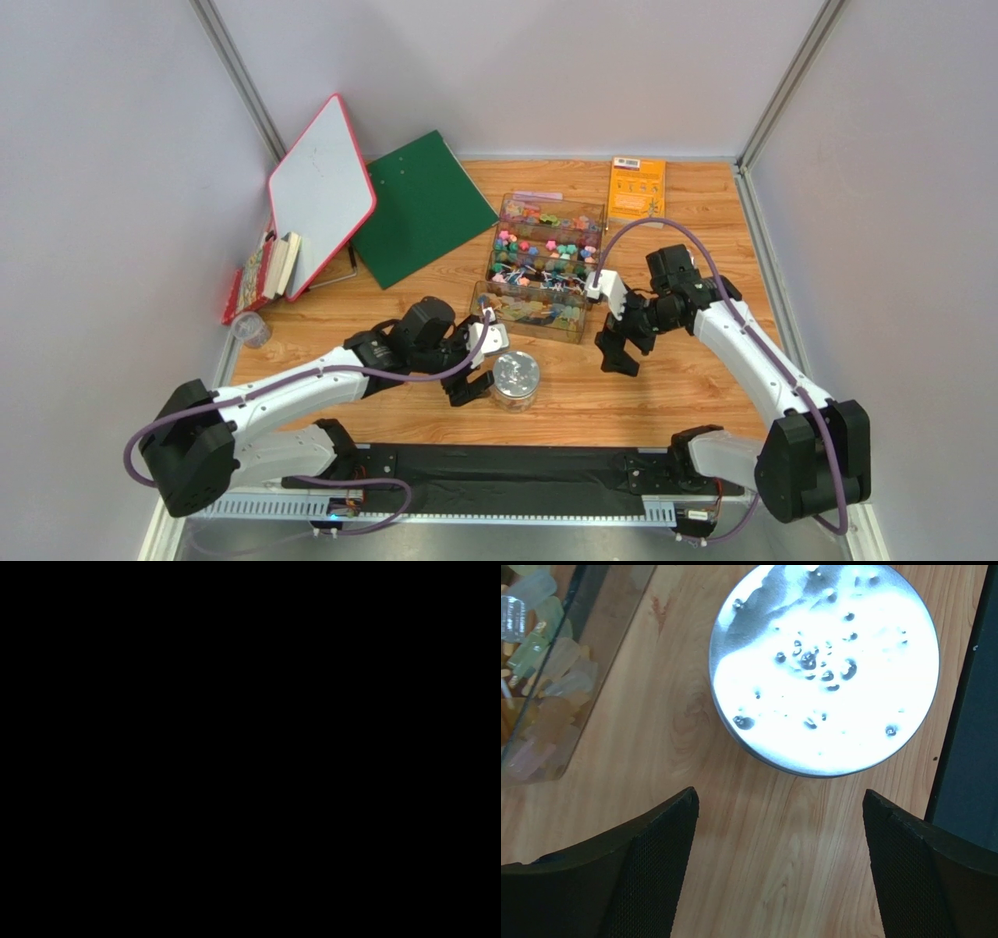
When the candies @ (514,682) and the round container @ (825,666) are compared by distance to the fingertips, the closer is the round container.
